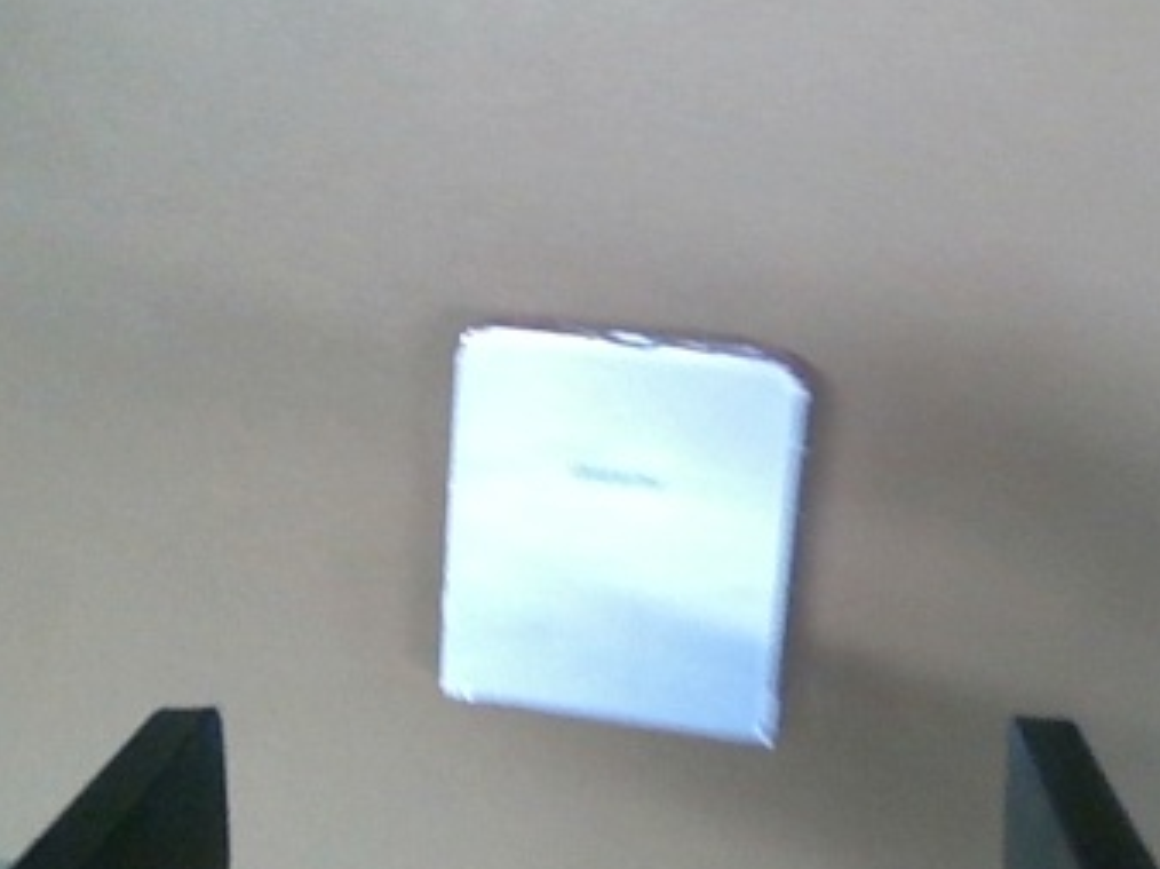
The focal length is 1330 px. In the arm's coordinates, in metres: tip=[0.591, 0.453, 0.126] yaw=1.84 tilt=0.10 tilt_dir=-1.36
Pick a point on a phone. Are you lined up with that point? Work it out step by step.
Phone: at (626, 465)
Going straight down, the gripper lands at: (716, 488)
Error right in the image ≈ -0.020 m
Error up in the image ≈ 0.004 m
Image right, in the arm's axes = (cos(yaw), sin(yaw)) = (cos(1.84), sin(1.84)) = (-0.266, 0.964)
Image up, in the arm's axes = (-sin(yaw), cos(yaw)) = (-0.964, -0.266)
Move = error right × image right + error up × image up = -0.020 × (-0.266, 0.964) + 0.004 × (-0.964, -0.266) = (0.001, -0.020) m
Goal = tip + move = (0.591, 0.453) + (0.001, -0.020) = (0.592, 0.433) m
Length of the move = √(0.001² + (-0.020)²) = 0.02002 m
Lined up (within 0.02 m)? 0.02002 ≥ 0.02, so no
